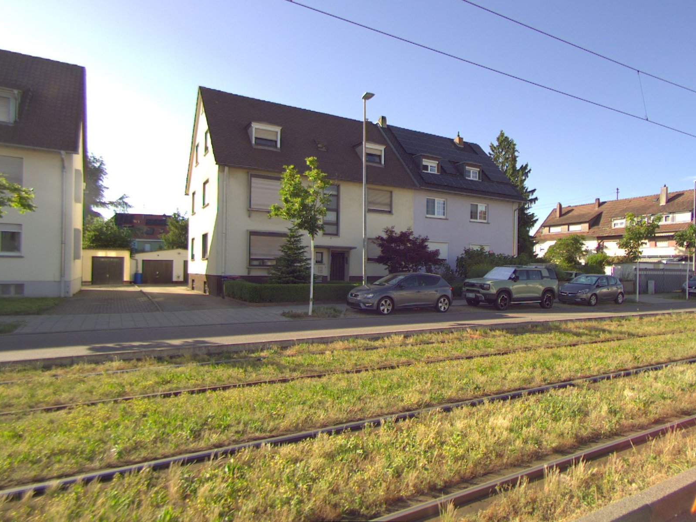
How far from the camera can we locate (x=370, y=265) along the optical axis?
26.1 m

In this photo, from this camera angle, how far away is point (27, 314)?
12571 mm

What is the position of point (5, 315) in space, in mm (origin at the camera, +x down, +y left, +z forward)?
(1471, 9592, 12334)

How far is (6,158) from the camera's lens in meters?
18.0

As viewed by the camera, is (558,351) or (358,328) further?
(358,328)

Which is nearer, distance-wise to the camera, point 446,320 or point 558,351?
point 558,351

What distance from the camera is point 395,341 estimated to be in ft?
27.4

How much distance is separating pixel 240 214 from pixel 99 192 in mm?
35330

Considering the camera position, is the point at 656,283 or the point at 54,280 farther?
the point at 656,283

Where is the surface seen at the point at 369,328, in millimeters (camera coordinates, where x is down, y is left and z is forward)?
(1597, -525, 10488)

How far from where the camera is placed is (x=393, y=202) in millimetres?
26918

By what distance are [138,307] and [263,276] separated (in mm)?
6177

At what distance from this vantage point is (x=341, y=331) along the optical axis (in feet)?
32.7

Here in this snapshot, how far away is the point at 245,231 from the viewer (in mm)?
22215

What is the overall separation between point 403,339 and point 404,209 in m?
19.0

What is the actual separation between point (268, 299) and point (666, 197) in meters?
58.7

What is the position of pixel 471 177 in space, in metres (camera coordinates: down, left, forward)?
(-5.71, -8.79, 30.26)

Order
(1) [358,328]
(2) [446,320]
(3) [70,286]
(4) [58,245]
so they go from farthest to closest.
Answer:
1. (3) [70,286]
2. (4) [58,245]
3. (2) [446,320]
4. (1) [358,328]

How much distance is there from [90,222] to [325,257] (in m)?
26.5

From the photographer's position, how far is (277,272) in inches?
776

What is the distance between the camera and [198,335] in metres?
9.34

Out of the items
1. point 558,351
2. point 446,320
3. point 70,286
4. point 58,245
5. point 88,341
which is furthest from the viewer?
point 70,286

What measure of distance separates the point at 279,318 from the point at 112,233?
33378 millimetres
